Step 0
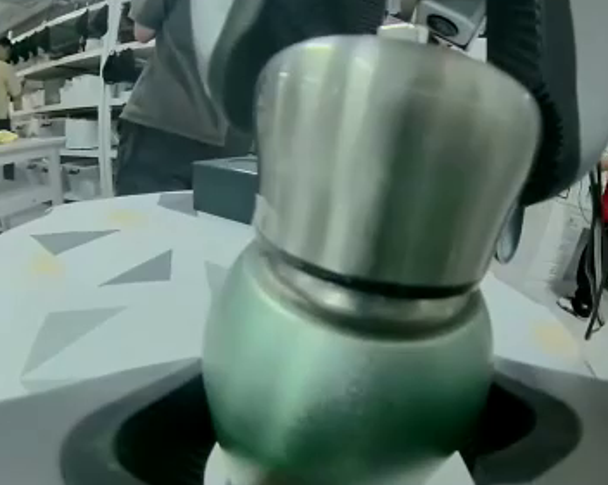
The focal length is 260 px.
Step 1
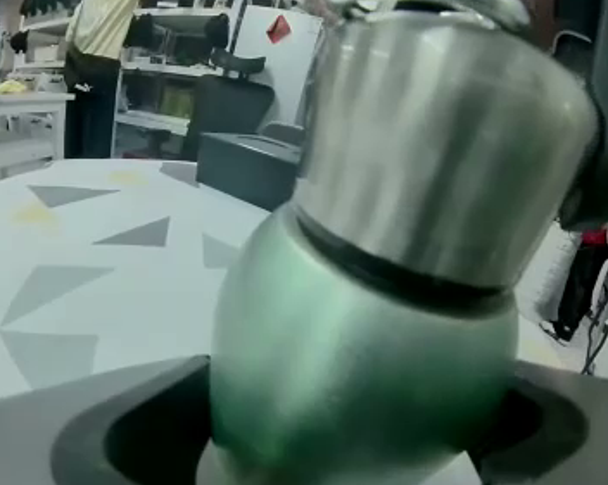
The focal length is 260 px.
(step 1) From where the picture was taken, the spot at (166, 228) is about 22 cm away.
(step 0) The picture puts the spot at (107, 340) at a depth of 14 cm.
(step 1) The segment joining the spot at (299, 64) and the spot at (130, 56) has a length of 146 cm.
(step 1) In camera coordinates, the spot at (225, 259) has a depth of 21 cm.
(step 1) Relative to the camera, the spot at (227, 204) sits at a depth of 31 cm.
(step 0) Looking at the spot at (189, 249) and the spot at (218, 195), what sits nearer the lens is the spot at (189, 249).
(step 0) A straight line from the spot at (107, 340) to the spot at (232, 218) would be 23 cm long.
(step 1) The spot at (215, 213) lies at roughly 28 cm from the camera.
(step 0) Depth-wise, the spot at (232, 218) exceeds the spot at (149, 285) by 15 cm.
